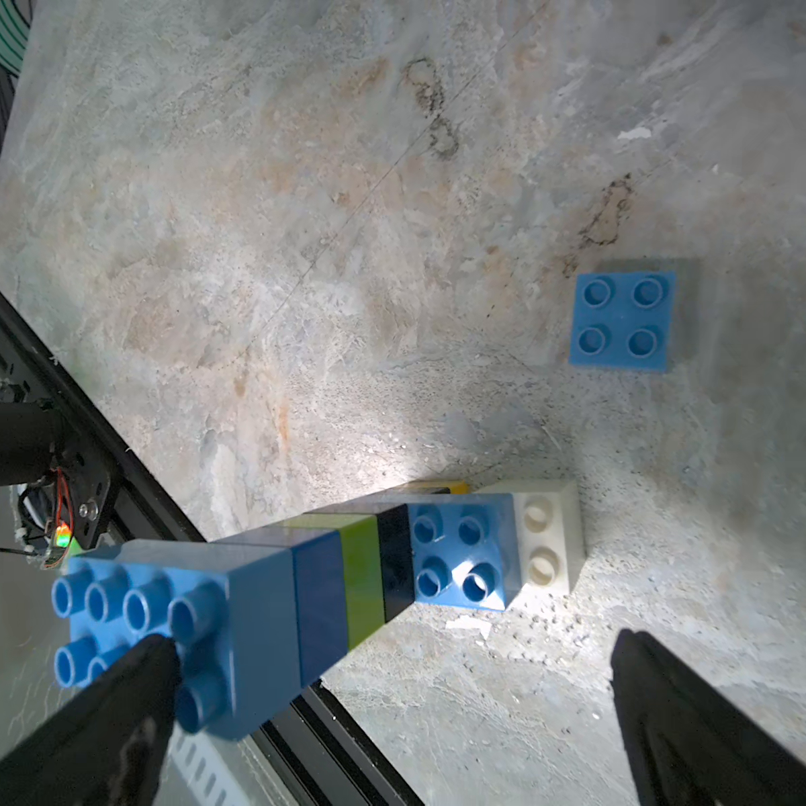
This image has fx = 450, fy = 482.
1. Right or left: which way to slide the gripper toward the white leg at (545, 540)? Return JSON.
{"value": "right"}
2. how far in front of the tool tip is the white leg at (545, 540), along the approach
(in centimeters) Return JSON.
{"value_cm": 5.9}
